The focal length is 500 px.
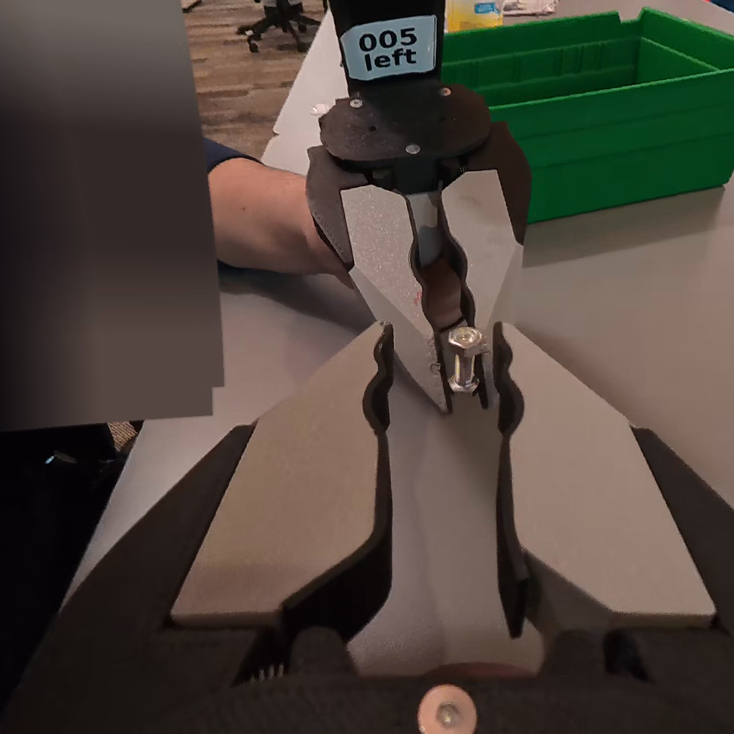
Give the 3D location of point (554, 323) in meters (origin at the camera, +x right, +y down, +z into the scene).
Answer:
(0.131, -0.029, 0.321)

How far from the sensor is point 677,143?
37.0 centimetres

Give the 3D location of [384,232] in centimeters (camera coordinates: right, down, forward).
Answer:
(0.9, -5.1, 19.1)

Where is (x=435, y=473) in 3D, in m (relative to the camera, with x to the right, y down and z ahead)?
(0.039, 0.056, 0.257)

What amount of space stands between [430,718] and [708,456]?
0.250 m

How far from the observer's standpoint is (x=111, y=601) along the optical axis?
70 mm

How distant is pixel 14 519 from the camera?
31.7cm

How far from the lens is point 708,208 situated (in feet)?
1.279

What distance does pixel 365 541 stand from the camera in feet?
0.237

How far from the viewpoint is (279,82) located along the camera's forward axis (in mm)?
3425

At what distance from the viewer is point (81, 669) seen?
0.205ft

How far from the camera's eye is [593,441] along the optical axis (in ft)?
0.278

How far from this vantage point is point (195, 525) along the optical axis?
7.9 centimetres
